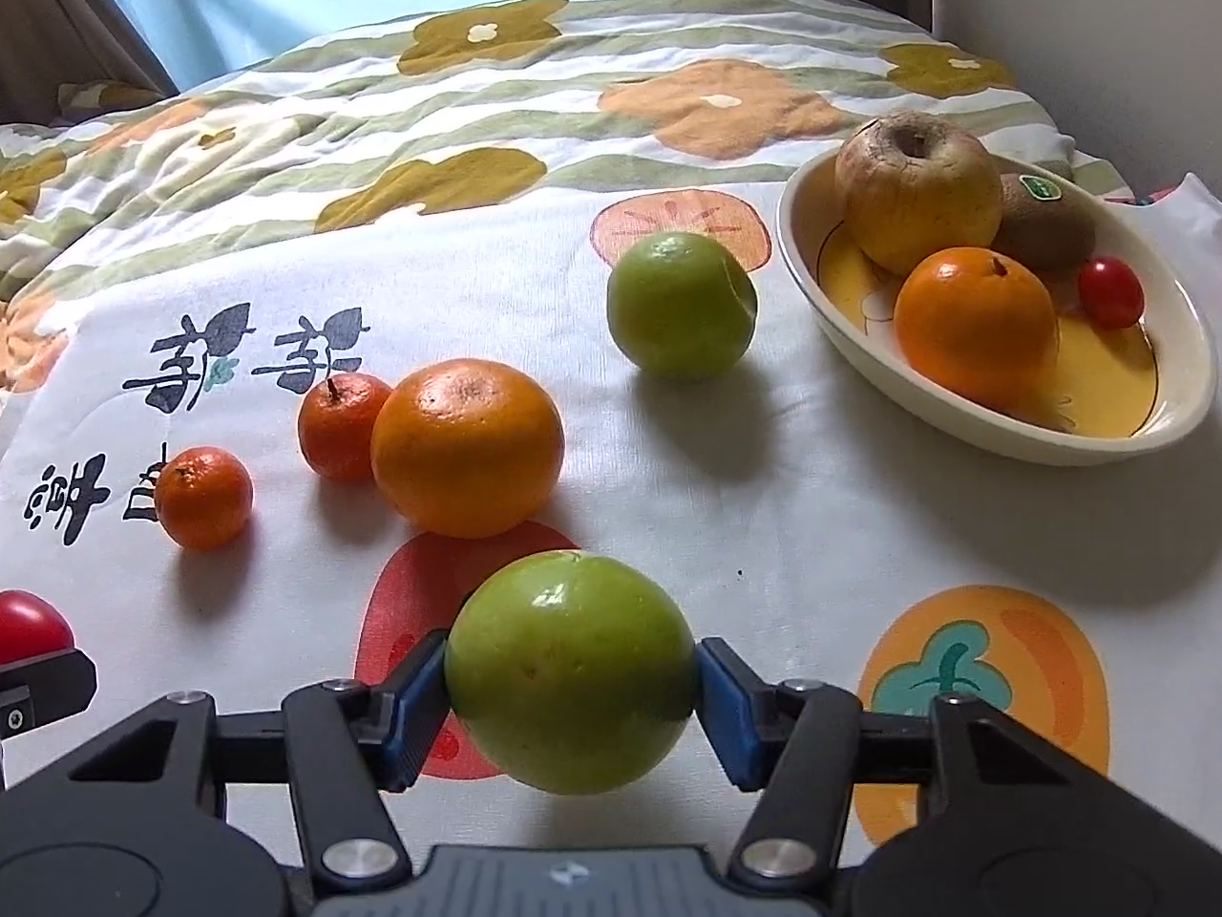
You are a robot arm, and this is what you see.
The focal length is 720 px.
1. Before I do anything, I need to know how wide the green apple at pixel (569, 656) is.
5 centimeters.
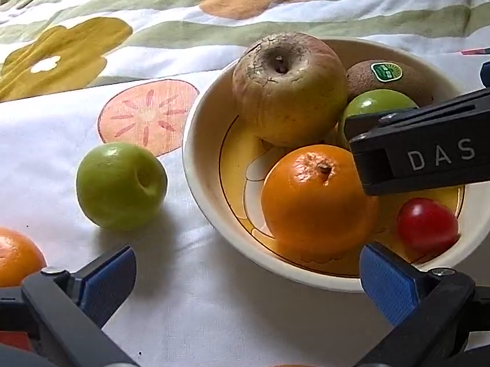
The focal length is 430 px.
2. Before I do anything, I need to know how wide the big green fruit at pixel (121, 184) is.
5 centimeters.
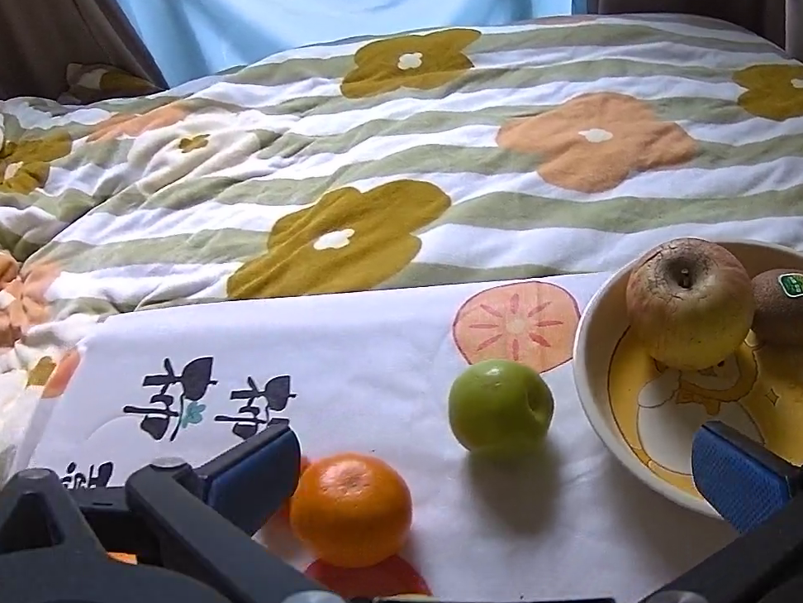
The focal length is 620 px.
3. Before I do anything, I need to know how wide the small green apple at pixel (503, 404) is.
5 centimeters.
